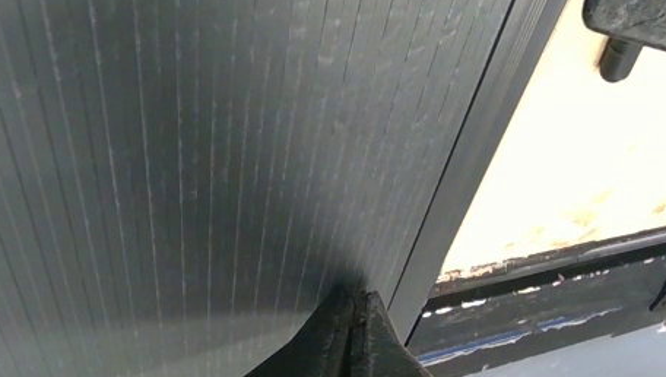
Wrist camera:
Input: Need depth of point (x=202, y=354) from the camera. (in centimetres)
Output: 15 centimetres
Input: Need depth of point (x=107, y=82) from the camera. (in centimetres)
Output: 9 centimetres
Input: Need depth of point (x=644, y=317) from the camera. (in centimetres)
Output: 55 centimetres
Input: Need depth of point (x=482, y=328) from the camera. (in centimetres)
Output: 44 centimetres
